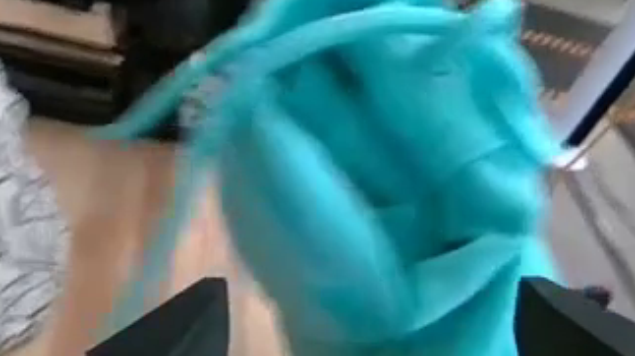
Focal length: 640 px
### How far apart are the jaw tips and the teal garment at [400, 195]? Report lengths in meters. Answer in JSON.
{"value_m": 0.057}

